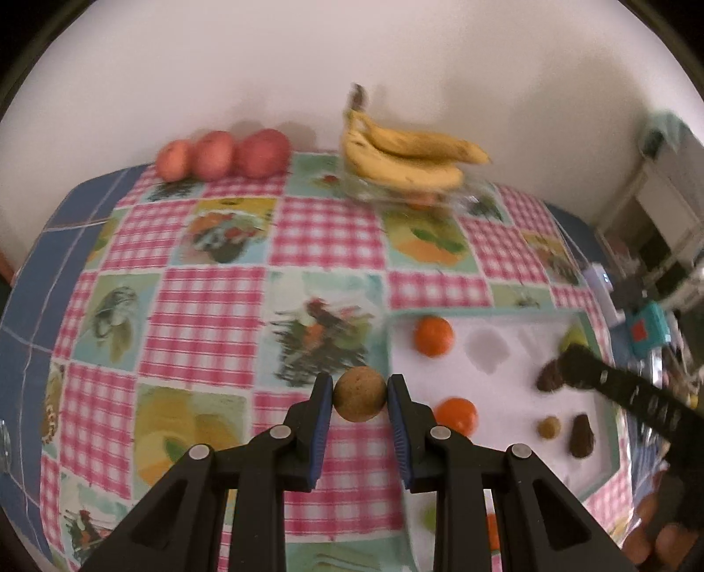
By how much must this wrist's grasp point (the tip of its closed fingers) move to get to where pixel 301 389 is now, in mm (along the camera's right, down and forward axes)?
(-45, 31, 85)

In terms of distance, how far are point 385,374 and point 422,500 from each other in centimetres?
11.8

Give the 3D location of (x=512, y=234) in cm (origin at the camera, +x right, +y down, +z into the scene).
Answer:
(25.0, -12.0, 36.9)

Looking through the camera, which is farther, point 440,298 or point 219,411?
point 440,298

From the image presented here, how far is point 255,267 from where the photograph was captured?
0.862ft

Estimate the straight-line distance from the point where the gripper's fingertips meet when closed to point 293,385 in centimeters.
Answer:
10.4

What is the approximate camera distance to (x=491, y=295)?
0.288m

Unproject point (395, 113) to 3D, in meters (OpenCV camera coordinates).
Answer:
(0.061, -0.311, 0.344)

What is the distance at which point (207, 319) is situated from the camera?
231 millimetres

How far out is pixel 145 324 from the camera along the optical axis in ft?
0.707

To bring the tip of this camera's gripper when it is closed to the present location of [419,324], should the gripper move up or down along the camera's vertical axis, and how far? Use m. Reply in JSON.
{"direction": "up", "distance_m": 0.021}

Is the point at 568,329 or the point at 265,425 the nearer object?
the point at 265,425

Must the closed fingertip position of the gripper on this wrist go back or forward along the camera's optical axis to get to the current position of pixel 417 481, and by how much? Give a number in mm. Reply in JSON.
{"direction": "back", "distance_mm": 70}

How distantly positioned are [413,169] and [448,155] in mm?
68

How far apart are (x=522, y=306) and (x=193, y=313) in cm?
37.1

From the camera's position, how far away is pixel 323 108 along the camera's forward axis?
0.335m

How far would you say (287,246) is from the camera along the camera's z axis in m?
0.281

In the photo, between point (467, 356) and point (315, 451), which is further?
point (467, 356)

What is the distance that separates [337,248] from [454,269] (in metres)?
0.136

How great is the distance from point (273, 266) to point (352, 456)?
194mm

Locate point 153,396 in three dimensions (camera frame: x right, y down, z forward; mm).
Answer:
(-184, 79, 185)

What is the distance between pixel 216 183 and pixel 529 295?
0.465 m

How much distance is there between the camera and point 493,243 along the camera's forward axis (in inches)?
13.28

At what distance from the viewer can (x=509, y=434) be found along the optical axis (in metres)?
0.213

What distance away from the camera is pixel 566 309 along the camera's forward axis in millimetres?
274

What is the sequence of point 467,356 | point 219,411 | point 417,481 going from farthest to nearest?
1. point 467,356
2. point 219,411
3. point 417,481

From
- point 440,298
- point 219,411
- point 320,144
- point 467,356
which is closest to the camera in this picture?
point 219,411
